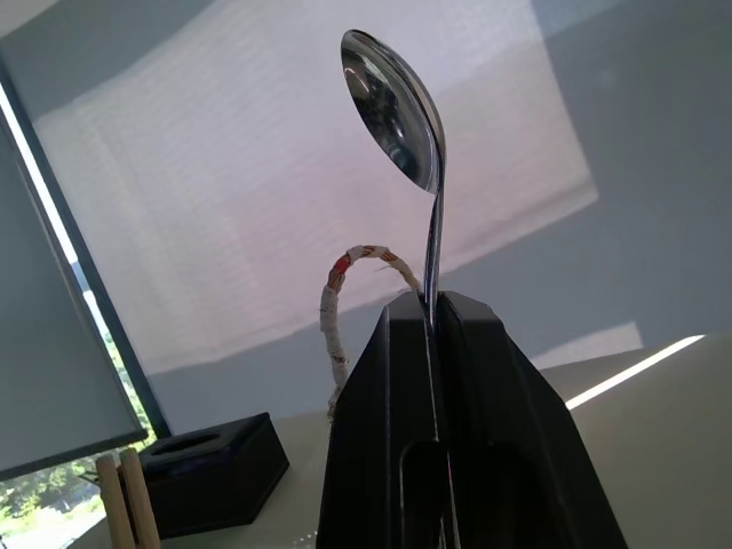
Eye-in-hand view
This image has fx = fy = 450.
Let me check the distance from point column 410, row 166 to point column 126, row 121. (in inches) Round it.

About 41 in apart.

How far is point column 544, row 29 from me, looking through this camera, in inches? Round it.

About 28 in from the camera.

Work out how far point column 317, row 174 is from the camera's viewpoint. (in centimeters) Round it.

The depth is 87 cm.

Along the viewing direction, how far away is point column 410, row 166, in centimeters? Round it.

Approximately 12 cm.

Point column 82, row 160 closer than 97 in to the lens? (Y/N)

Y

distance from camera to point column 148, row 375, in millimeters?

It's 1133 mm away.

